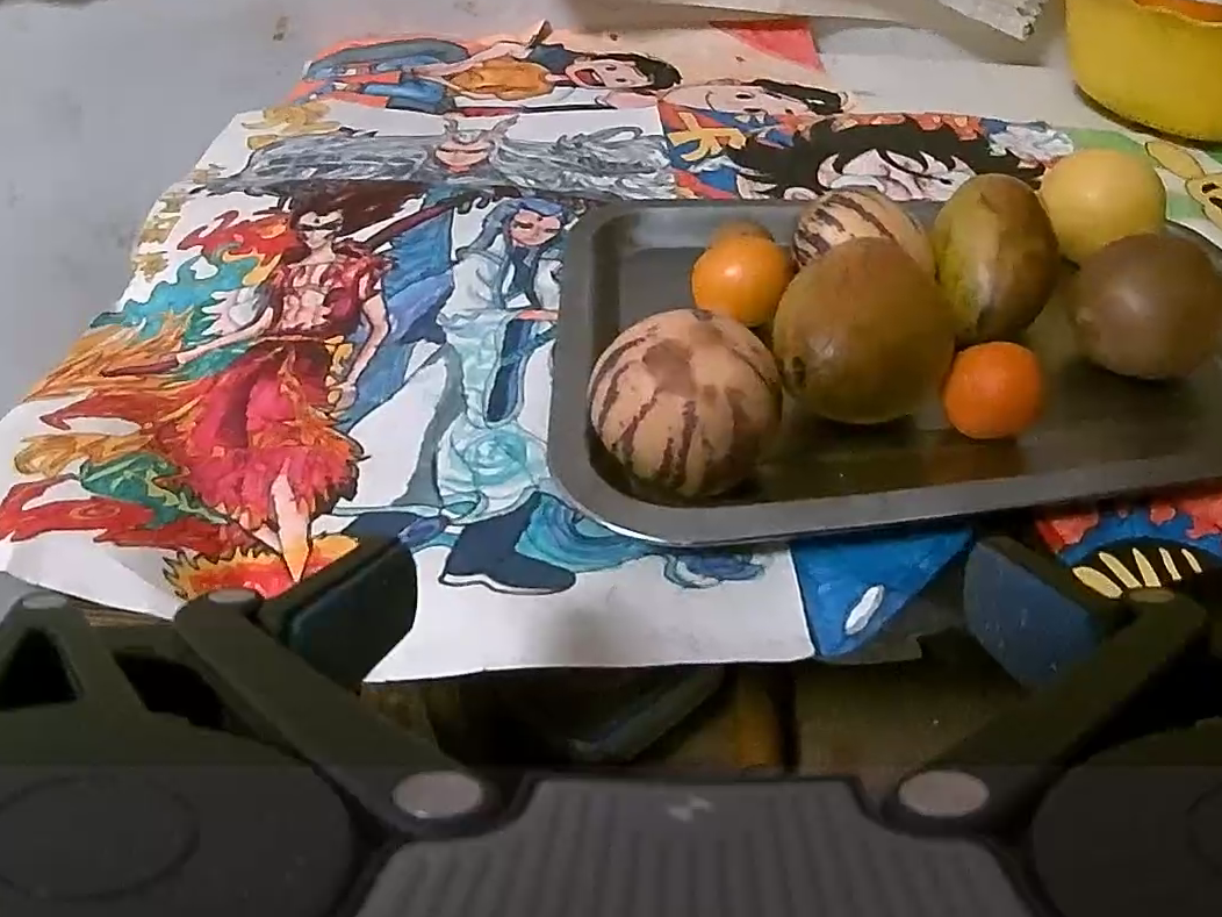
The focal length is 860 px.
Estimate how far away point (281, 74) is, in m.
0.593
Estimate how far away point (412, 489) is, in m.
0.234
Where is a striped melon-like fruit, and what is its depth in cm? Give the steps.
Location: (685, 387)
Edge pixels: (621, 333), (754, 466)
Size in the image = √((754 - 621)² + (466 - 333)²) = 188 px
Physical size ≈ 4.9 cm
Distance from the camera = focal length · physical size / size in the image = 860 · 4.9 / 188 = 22.4 cm
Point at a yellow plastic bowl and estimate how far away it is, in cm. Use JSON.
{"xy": [1183, 77], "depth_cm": 49.1}
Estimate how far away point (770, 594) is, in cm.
20.5
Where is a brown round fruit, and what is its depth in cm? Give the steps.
Location: (860, 323)
Edge pixels: (839, 245), (883, 421)
Size in the image = √((883 - 839)² + (421 - 245)²) = 181 px
Physical size ≈ 5.2 cm
Distance from the camera = focal length · physical size / size in the image = 860 · 5.2 / 181 = 24.7 cm
